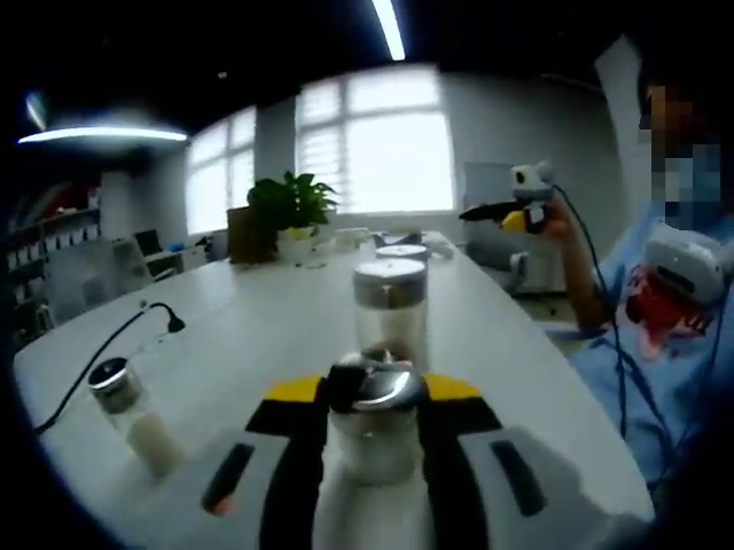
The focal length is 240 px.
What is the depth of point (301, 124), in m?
2.39
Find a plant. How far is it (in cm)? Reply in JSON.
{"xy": [294, 203], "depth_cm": 88.7}
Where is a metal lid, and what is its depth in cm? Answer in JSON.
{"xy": [385, 283], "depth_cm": 15.7}
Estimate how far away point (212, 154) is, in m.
2.76
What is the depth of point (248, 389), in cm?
20.6
